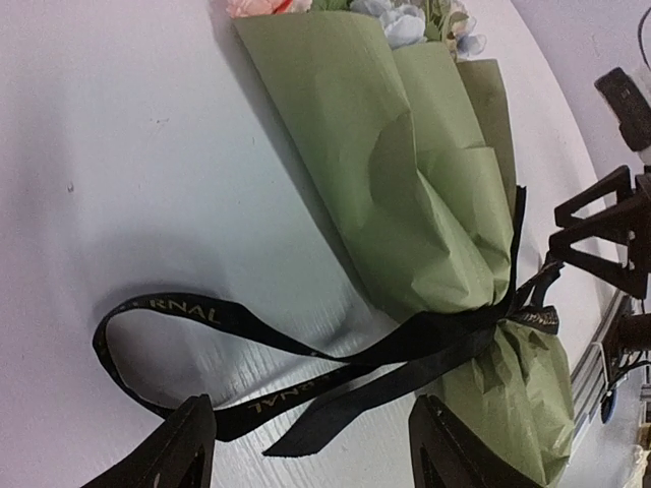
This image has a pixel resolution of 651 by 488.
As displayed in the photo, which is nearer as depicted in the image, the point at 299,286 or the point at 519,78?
the point at 299,286

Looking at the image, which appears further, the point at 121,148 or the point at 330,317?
the point at 330,317

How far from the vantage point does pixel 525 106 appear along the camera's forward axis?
403mm

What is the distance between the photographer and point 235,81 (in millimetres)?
205

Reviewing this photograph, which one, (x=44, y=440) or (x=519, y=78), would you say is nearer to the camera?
(x=44, y=440)

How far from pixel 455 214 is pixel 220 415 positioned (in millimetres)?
166

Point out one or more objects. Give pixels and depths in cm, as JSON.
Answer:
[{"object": "paper", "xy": [407, 183], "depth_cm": 16.3}, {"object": "ribbon", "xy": [308, 387], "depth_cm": 16.3}, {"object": "white counter", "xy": [122, 151], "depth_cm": 16.5}, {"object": "flowers", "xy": [402, 20], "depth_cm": 17.1}]

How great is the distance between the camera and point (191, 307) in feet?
0.53

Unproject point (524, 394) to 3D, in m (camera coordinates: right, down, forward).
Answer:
(0.128, 0.097, 0.172)

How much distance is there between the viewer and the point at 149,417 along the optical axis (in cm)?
14.4

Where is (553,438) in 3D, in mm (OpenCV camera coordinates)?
(170, 144, 179)

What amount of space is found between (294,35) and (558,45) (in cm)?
68.1

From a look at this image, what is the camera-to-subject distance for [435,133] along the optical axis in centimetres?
17.4

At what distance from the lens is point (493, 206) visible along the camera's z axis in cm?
18.0

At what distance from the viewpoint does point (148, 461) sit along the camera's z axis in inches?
2.25

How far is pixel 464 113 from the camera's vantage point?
183 millimetres

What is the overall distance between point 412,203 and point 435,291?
0.163 feet

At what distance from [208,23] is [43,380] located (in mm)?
242
